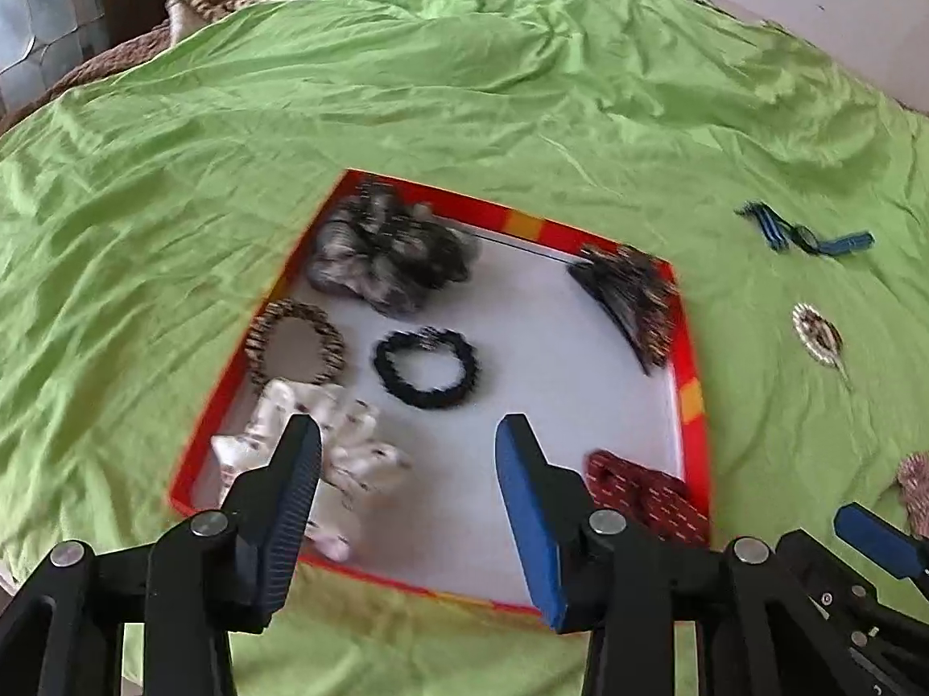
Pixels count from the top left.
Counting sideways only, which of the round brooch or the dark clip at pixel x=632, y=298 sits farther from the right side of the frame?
The dark clip.
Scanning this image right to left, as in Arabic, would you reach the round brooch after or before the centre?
Before.
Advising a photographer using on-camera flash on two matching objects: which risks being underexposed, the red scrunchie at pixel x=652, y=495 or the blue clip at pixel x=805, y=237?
The blue clip.
